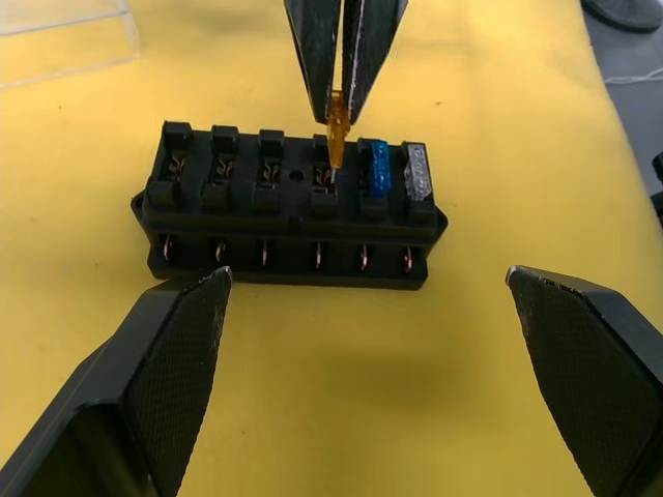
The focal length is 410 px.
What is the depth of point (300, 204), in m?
0.128
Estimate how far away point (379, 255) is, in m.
0.138
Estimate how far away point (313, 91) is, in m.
0.099
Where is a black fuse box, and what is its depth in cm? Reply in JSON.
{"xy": [252, 204], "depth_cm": 12.5}
